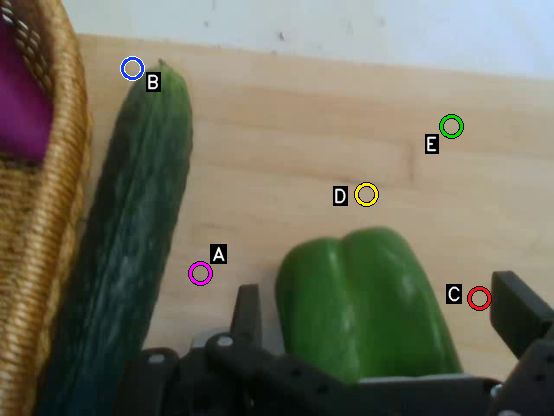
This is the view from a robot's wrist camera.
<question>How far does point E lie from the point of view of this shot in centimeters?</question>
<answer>28.2</answer>
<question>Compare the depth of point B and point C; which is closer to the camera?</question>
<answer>point C</answer>
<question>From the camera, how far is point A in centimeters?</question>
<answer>25.8</answer>
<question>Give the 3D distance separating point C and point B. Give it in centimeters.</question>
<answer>21.8</answer>
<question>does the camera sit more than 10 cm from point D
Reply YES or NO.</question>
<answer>YES</answer>
